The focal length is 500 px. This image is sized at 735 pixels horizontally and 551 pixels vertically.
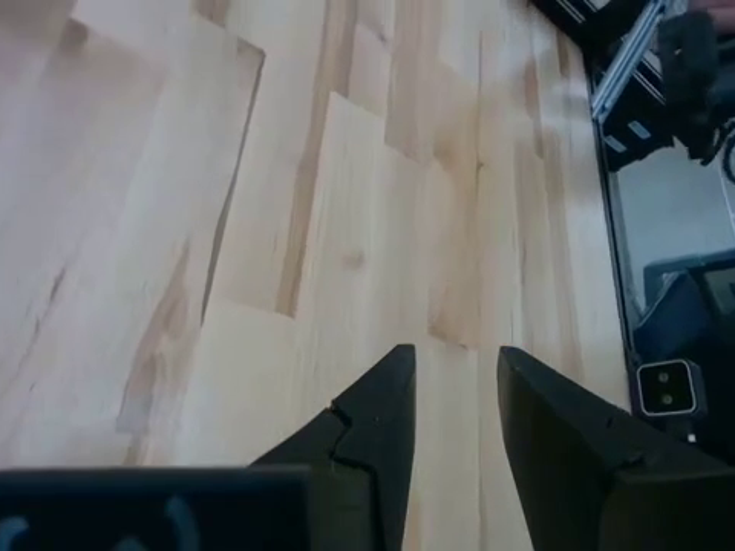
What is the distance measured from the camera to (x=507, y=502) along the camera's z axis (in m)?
0.297

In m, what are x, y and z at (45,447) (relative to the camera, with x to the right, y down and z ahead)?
(-0.114, 0.061, 0.185)

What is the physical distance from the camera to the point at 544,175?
44.0cm

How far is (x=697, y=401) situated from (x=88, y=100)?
448 mm

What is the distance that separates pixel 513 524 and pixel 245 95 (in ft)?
0.975

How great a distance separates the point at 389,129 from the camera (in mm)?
340

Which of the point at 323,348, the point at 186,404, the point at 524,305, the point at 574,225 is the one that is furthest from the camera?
the point at 574,225

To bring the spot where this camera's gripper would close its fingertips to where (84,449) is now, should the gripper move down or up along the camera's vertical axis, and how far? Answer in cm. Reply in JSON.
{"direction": "down", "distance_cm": 4.4}

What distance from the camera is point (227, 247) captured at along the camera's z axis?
247 millimetres

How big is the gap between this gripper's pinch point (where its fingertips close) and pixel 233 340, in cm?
15.1

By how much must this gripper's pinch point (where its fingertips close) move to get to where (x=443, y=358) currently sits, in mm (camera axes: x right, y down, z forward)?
(27, 31, 195)

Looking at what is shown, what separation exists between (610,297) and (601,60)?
1.024ft

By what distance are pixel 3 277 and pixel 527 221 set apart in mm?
342

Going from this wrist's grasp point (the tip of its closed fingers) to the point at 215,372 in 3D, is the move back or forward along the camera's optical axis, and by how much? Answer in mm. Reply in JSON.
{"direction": "forward", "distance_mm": 118}

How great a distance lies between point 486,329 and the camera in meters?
0.333

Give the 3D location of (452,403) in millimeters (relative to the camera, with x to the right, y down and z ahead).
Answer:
(52, 78, 297)

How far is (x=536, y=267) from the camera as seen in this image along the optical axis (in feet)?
1.279

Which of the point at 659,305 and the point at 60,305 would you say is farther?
the point at 659,305

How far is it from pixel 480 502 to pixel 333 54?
0.297m

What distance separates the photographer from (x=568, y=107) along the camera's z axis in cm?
51.3

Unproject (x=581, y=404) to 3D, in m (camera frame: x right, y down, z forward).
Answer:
(0.032, 0.020, 0.072)

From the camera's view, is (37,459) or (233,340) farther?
(233,340)

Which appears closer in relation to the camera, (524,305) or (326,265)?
(326,265)

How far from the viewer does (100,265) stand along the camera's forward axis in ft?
0.700

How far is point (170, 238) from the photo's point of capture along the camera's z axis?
0.766 feet

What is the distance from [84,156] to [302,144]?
111mm

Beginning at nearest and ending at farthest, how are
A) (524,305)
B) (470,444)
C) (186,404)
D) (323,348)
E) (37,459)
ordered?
(37,459) → (186,404) → (323,348) → (470,444) → (524,305)
